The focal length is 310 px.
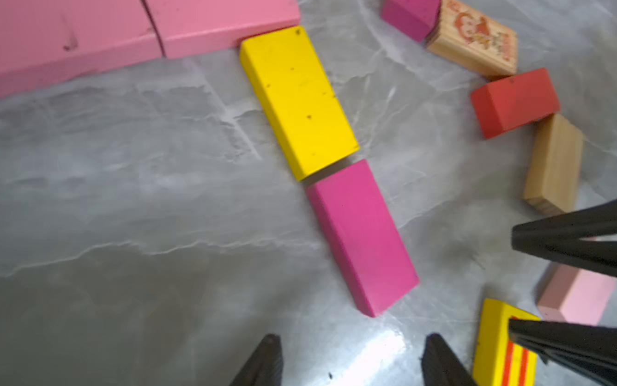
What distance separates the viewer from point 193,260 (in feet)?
0.433

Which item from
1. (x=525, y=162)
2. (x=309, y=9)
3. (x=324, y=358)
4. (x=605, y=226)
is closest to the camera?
(x=605, y=226)

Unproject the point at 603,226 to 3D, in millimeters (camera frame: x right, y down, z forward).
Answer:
(111, 12, 102)

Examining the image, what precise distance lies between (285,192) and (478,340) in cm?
12.6

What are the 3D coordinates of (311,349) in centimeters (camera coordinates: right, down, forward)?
(0.2, 6.3, 13.9)

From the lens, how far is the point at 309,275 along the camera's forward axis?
14.3 centimetres

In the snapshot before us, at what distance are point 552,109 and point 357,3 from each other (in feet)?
0.467

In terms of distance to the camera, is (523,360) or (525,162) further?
(525,162)

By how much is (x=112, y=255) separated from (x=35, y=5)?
0.084 meters

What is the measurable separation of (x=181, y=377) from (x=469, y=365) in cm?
13.6

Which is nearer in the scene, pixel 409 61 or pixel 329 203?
pixel 329 203

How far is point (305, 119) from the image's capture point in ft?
0.448

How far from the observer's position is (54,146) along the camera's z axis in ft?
0.414

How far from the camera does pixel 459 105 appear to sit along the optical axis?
18.0cm

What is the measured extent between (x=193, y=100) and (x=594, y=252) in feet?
0.608

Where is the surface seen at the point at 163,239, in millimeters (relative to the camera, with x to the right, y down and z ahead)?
(-55, 16, 130)

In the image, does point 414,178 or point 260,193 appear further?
point 414,178

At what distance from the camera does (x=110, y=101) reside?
0.434ft

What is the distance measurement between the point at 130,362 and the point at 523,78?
9.55 inches

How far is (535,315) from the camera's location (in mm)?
174

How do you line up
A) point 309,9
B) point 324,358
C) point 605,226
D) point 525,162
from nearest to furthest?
point 605,226
point 324,358
point 309,9
point 525,162

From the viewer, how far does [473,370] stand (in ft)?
0.511

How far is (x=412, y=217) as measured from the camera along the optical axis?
0.161 m
